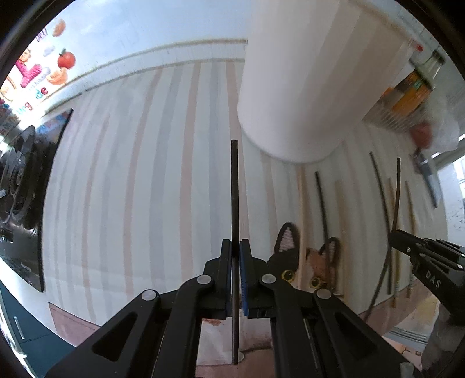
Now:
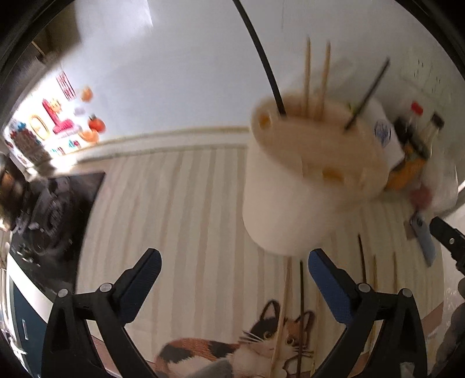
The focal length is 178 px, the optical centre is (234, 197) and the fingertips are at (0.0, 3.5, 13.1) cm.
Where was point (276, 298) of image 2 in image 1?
[292, 220]
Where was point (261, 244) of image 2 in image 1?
[267, 148]
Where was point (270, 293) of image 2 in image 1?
[284, 214]
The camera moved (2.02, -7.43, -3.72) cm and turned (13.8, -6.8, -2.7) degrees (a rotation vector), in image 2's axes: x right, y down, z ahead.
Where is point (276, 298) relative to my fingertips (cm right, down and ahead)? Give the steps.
Match in image 1: (292, 220)
Lens distortion: too large to triangulate
Estimated depth ≈ 25.4 cm
Right of the camera ≈ 6.8 cm
Down from the camera ≈ 16.5 cm
From the fingertips = (right, down, depth) − fingertips = (6.8, 16.5, 25.4) − (0.0, 3.5, 13.1) = (6.8, 13.0, 12.3) cm
Between the fingers? no
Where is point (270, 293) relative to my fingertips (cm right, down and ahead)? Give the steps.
Match in image 1: (284, 214)
Lens distortion: too large to triangulate
Estimated depth ≈ 25.9 cm
Right of the camera ≈ 5.9 cm
Down from the camera ≈ 15.7 cm
From the fingertips = (right, down, depth) − fingertips = (5.9, 15.7, 25.9) − (0.0, 3.5, 13.1) = (5.9, 12.2, 12.8) cm
Between the fingers? no
